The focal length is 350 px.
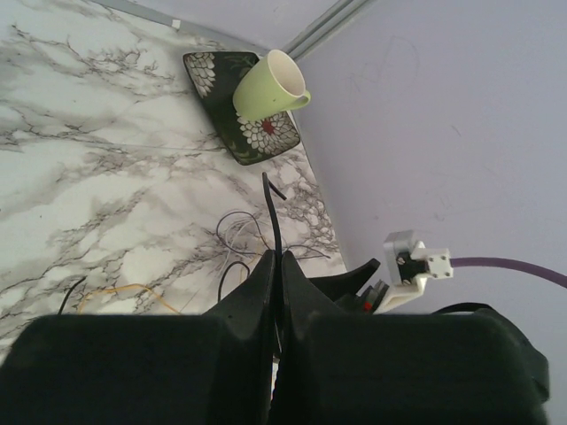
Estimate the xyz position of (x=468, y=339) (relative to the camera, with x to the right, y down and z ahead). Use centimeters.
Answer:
(1.7, 1.2, 3.2)

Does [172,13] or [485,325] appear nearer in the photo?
[485,325]

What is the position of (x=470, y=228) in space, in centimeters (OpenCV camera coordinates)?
(33.2, 2.7, 61.0)

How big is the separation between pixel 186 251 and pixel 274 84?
0.892ft

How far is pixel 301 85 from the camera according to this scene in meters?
0.557

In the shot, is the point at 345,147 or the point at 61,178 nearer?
the point at 61,178

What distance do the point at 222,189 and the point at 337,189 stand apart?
32.8 centimetres

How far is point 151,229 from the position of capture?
41.8 centimetres

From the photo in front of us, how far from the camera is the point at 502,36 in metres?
0.542

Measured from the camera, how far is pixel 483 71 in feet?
1.851

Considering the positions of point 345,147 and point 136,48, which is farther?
point 345,147

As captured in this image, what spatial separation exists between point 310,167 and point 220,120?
8.94 inches

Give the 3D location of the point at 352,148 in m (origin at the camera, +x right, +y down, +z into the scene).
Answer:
(0.146, -0.139, 0.737)

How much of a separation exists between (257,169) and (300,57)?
13.78 inches

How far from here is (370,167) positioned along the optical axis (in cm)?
71.6

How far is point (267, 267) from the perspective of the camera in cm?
12.1

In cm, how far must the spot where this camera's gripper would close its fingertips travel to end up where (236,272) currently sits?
34.9

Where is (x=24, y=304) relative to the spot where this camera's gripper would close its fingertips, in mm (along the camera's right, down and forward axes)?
(-226, 63, 159)

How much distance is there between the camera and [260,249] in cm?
53.7

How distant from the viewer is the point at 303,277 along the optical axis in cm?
11.1

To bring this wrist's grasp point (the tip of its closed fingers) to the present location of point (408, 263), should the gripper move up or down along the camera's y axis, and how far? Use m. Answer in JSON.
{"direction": "down", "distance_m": 0.025}

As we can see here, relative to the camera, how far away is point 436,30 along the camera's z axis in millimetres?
601

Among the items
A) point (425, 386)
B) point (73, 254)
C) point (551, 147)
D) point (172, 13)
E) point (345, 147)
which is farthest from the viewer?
point (345, 147)

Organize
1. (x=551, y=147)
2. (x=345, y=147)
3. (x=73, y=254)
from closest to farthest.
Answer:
(x=73, y=254) → (x=551, y=147) → (x=345, y=147)

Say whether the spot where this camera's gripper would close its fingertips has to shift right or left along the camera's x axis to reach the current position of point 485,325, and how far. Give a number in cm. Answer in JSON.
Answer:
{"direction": "right", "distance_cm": 2.6}

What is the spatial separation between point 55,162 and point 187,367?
0.412 metres

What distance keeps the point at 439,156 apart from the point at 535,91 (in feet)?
0.544
